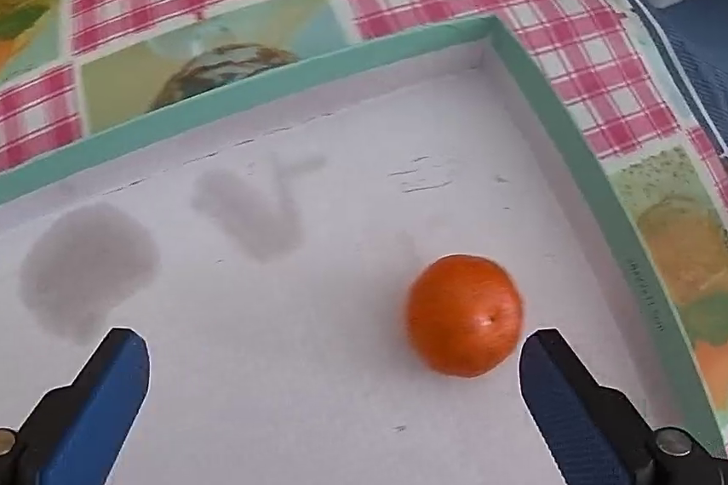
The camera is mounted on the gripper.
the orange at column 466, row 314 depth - 135 mm
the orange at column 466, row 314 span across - 34 mm
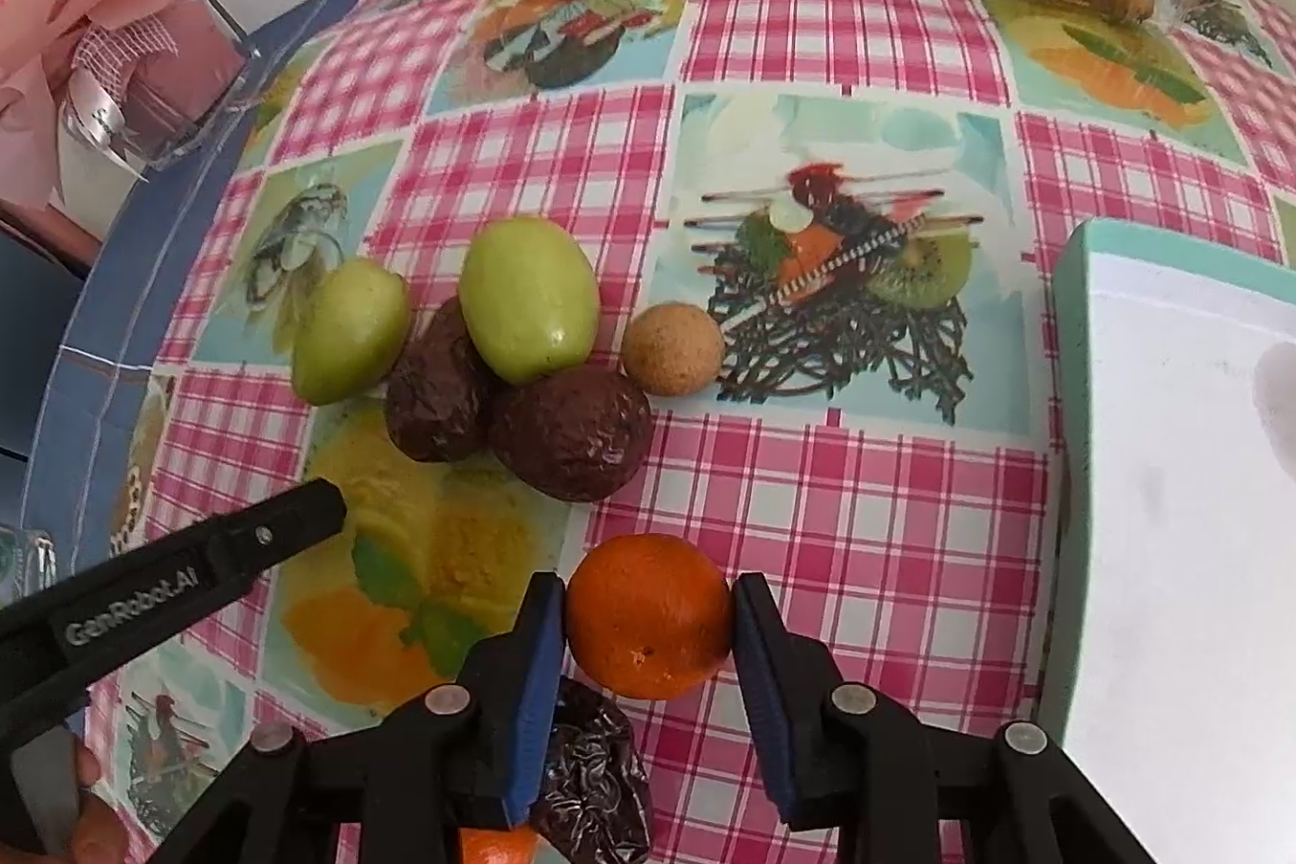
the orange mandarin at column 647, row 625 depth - 102 mm
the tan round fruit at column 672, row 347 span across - 27 mm
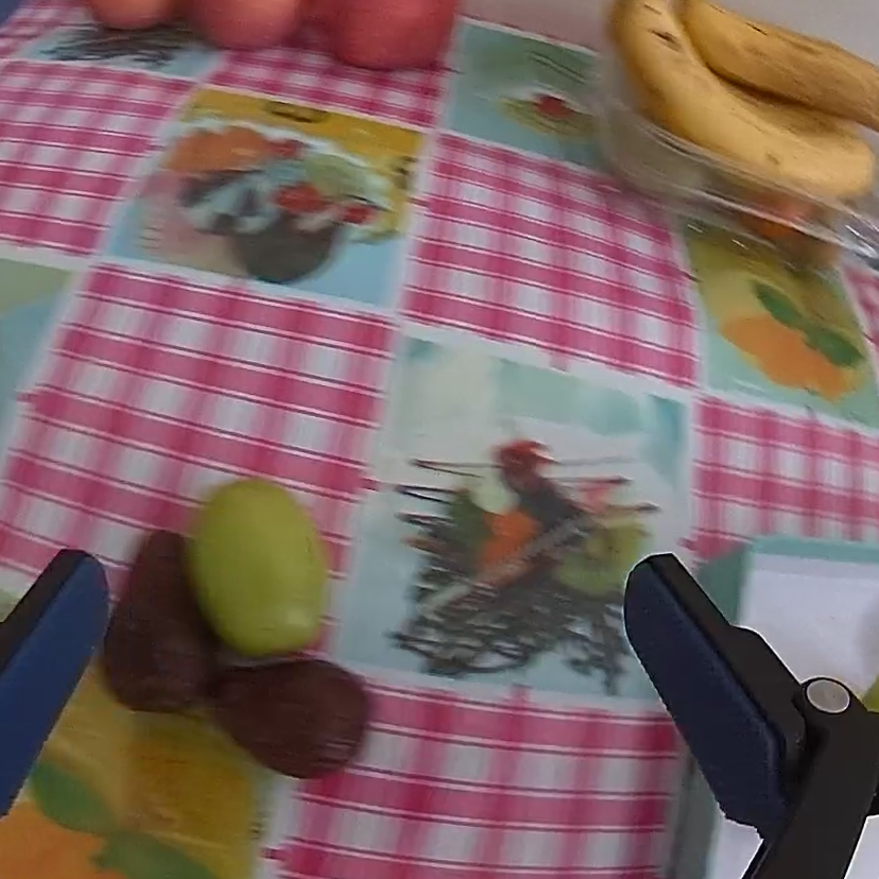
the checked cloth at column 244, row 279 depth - 237 mm
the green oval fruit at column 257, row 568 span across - 37 mm
